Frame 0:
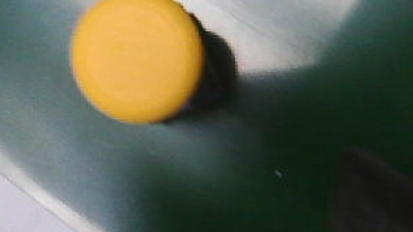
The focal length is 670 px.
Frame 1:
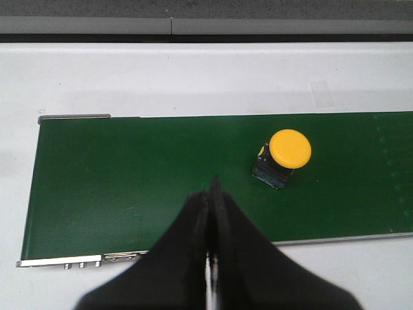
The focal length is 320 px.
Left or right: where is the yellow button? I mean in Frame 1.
right
